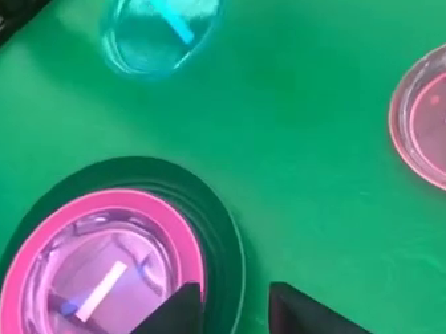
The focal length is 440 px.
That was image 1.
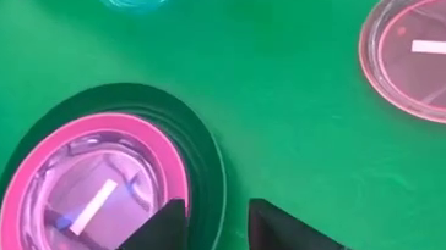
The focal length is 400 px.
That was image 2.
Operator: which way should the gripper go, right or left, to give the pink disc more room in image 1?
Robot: right
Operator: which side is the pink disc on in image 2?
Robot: left
